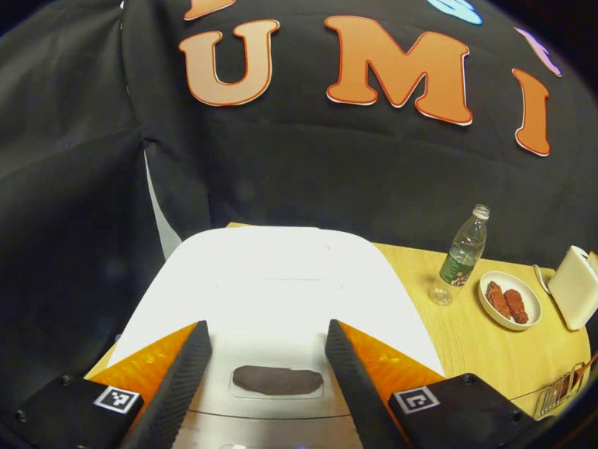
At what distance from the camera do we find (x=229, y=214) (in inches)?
33.03

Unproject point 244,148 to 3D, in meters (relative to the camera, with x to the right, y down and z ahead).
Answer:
(-0.148, -0.246, 0.660)

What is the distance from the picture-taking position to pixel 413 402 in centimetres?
6.1

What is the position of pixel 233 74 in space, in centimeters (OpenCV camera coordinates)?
(-15.6, -46.4, 53.5)

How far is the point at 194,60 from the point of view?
52.6 cm

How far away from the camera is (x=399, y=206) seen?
0.62 metres

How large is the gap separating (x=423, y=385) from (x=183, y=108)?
875 mm

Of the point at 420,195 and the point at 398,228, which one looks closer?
the point at 420,195

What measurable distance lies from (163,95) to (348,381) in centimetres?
90.8

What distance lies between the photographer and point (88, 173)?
501mm

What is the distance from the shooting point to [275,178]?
679 millimetres

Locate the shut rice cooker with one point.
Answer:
(273, 291)

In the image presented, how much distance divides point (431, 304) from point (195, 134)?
0.83 meters

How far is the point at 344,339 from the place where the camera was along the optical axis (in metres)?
0.13

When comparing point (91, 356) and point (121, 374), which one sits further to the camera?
point (91, 356)

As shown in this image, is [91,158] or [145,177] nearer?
[91,158]

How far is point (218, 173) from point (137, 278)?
1.825 feet

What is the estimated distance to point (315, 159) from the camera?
61.4 cm
